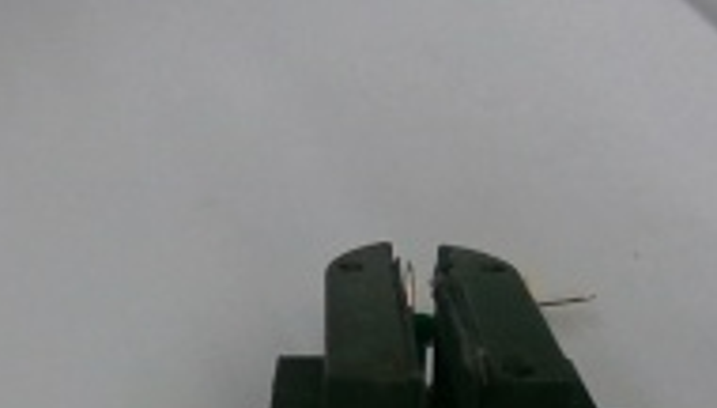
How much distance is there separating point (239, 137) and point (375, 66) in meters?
0.030

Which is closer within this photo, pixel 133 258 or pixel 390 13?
pixel 133 258

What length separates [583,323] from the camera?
0.130m

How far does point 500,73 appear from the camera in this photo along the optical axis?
0.159 meters

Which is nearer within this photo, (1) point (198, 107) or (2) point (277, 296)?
(2) point (277, 296)

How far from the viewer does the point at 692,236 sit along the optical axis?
138mm

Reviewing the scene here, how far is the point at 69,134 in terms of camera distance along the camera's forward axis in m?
0.154

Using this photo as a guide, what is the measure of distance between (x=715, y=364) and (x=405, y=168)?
60mm

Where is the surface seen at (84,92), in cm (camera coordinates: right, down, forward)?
(-5.3, -2.1, 16.0)

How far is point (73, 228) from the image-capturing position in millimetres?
143

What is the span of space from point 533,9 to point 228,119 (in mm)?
65

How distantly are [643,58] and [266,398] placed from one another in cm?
9.8

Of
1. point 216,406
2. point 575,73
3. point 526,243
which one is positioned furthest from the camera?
point 575,73

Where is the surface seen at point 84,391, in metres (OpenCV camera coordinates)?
(-0.043, 0.029, 0.126)

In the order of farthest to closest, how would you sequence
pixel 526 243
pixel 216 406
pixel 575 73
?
pixel 575 73
pixel 526 243
pixel 216 406

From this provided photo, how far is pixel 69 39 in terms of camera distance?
0.168 meters

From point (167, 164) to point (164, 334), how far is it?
0.034m

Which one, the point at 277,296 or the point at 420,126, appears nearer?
the point at 277,296

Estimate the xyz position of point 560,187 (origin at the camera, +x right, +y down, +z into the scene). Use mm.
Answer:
(35, -3, 144)

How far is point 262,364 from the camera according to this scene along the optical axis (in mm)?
123

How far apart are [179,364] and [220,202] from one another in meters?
0.031

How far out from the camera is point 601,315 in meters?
0.130

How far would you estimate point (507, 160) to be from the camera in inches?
5.81
